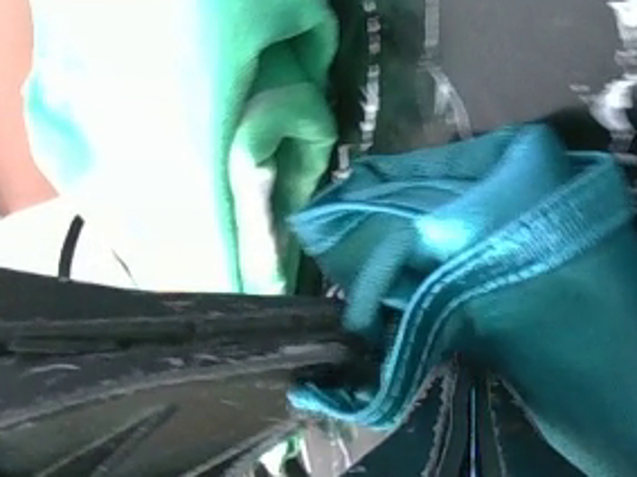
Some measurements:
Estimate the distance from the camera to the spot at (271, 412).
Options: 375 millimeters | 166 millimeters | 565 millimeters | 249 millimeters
166 millimeters
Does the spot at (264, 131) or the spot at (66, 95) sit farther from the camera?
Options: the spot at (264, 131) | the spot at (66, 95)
the spot at (66, 95)
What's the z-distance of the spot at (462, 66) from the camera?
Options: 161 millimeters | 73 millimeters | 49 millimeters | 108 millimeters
161 millimeters
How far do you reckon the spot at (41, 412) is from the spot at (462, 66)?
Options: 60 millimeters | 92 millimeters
92 millimeters
